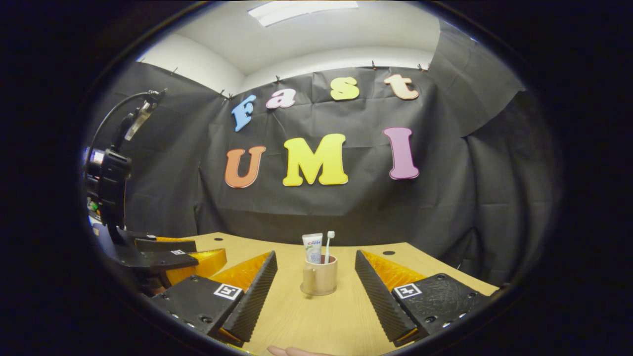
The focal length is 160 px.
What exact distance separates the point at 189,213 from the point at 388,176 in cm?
140.4

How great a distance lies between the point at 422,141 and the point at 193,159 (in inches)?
63.95

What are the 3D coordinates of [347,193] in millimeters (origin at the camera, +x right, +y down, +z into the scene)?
(144, 58, 759)

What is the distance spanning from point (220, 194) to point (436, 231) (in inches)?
53.04

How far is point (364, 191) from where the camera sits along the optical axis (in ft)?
2.37

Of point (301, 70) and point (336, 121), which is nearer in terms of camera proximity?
point (336, 121)

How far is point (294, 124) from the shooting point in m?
0.95

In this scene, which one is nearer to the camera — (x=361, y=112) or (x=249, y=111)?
(x=361, y=112)

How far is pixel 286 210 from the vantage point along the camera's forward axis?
82.0cm

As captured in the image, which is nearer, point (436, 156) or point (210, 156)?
point (436, 156)

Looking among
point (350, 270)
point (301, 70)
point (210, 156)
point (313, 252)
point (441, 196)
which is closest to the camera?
point (313, 252)

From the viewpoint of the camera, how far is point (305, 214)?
2.590 ft

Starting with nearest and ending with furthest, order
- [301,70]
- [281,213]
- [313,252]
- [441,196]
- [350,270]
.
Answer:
[313,252], [350,270], [441,196], [281,213], [301,70]

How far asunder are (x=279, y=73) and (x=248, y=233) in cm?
225.3

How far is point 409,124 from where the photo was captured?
0.70 m

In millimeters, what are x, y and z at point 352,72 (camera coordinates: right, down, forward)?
(266, -975, 924)

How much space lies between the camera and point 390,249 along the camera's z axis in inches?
22.41

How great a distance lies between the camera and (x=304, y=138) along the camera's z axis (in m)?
0.91

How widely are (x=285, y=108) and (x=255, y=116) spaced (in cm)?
26.3

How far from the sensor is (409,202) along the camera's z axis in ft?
2.12

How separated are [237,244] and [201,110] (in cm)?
138.8

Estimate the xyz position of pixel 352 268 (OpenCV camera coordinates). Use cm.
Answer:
(11.4, 32.1, 44.3)

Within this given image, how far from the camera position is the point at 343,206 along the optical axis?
0.75 meters
